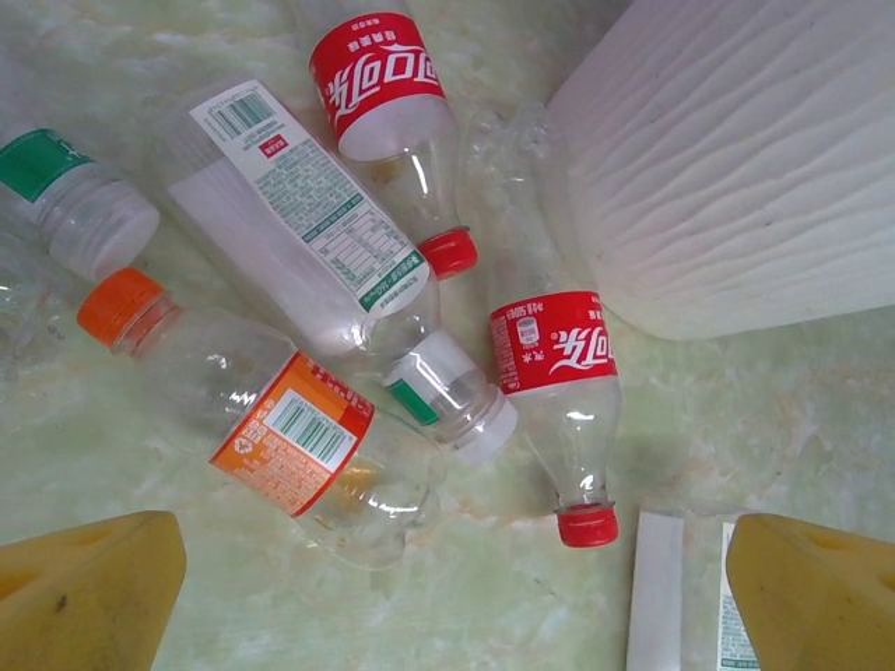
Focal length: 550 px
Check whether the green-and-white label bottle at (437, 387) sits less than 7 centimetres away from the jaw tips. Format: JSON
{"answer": false}

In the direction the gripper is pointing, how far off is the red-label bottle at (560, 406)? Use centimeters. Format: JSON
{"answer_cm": 15}

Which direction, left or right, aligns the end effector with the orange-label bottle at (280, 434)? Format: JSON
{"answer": "left"}

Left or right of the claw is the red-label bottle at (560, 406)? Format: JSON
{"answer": "right"}

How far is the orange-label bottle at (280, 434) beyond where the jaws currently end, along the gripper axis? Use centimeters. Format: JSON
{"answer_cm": 9}

